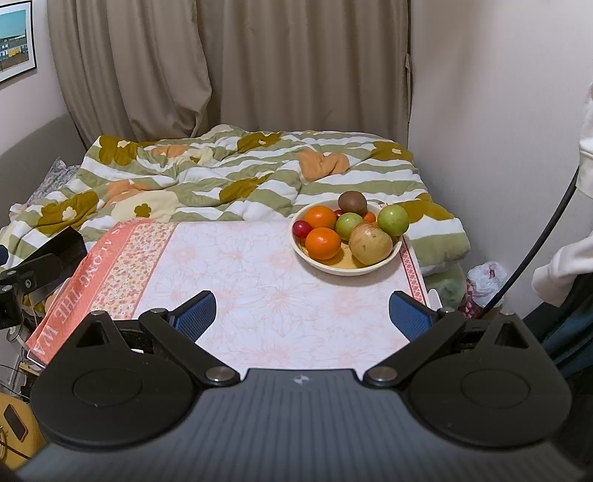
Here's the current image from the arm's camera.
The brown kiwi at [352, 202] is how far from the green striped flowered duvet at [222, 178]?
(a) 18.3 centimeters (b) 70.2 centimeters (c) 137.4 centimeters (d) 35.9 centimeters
(b)
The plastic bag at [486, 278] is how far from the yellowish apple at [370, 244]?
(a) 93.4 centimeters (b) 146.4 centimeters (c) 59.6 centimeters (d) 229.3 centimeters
(c)
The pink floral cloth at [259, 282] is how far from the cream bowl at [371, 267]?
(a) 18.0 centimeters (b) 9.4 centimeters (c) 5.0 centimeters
(a)
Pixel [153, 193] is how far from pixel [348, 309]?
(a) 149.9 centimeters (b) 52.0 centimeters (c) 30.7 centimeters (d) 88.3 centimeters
(d)
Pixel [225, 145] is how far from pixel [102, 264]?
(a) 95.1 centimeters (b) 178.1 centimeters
(a)
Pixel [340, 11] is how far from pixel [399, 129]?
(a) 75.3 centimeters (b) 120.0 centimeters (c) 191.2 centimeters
(a)
